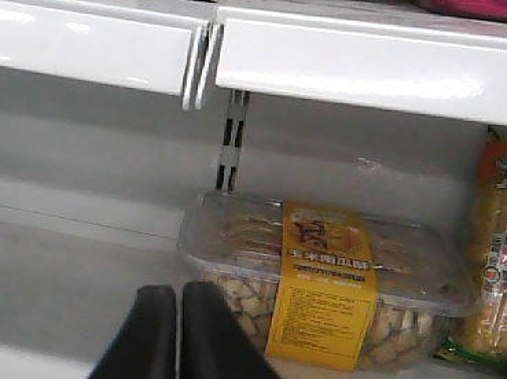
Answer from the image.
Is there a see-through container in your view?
Yes, there is one.
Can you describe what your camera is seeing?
A dark gripper is in front of a white store shelf holding a clear plastic container of snacks with an orange-yellow label, with another snack package at the right edge.
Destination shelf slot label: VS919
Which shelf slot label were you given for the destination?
The destination shelf slot label is VS919.
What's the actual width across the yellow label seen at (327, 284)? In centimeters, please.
7.2cm
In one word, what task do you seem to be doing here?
Restocking
